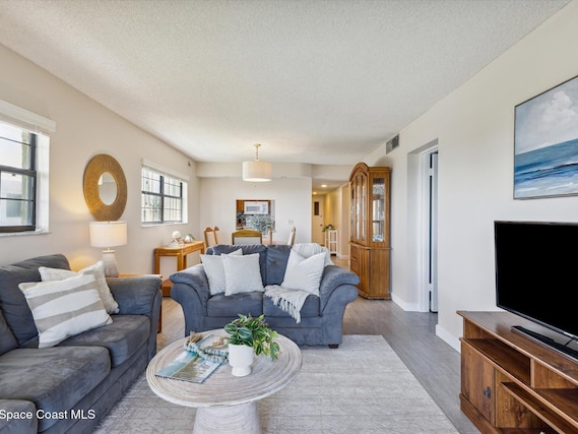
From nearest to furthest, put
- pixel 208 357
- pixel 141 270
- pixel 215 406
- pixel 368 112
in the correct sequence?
pixel 215 406 < pixel 208 357 < pixel 368 112 < pixel 141 270

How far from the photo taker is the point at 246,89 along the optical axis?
305cm

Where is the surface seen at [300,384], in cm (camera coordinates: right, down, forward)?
(8, 131, 235)

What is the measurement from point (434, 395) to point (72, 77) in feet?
13.5

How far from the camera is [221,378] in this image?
1579mm

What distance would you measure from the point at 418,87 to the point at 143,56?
252 centimetres

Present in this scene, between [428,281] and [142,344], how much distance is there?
12.0 feet

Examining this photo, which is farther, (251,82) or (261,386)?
(251,82)

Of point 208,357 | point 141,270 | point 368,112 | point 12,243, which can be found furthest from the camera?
point 141,270

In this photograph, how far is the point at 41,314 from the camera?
187cm

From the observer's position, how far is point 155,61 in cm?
248

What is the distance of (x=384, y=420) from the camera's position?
1.96 m

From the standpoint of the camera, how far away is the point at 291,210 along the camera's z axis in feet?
25.1

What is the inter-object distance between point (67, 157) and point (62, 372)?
2.25 meters

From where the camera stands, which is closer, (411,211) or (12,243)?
(12,243)

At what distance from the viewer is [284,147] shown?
18.3ft

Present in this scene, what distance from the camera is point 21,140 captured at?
8.38ft

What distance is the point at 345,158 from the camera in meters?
6.62

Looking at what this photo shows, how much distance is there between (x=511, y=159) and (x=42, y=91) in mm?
3949

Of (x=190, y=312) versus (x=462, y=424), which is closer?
(x=462, y=424)

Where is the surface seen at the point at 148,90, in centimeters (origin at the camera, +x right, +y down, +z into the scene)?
(-145, -130, 306)

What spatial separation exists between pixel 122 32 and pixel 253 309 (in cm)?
253

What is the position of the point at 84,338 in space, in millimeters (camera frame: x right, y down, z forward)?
(-1340, 799, 1942)
